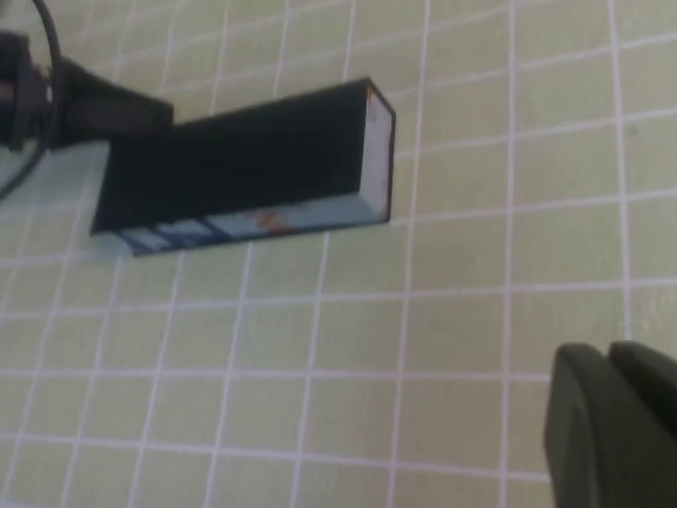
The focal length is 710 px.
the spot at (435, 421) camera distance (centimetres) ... 32.5
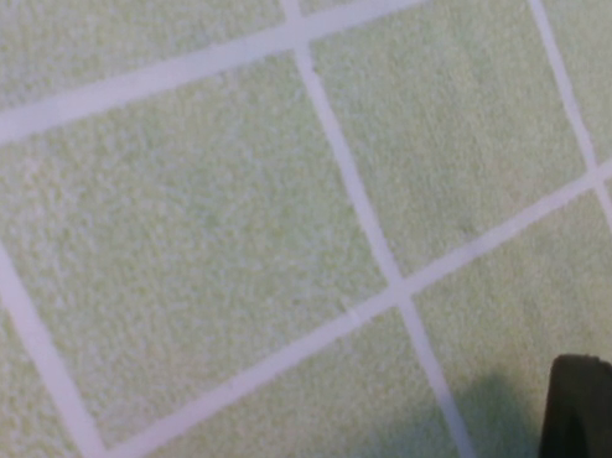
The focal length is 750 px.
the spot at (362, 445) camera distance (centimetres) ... 10.3
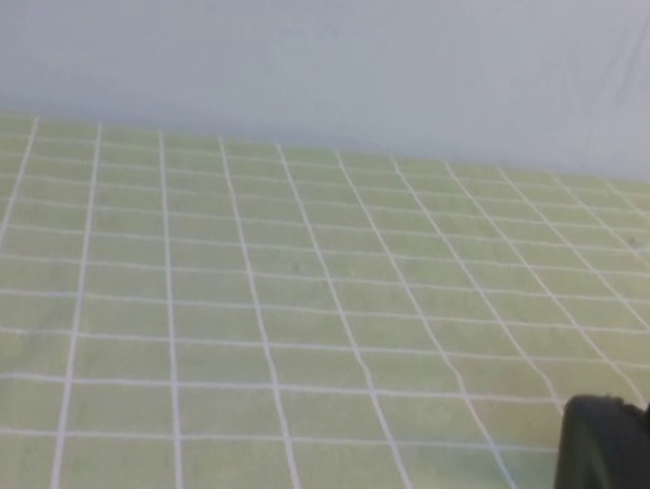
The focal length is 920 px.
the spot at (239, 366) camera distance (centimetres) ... 46.7
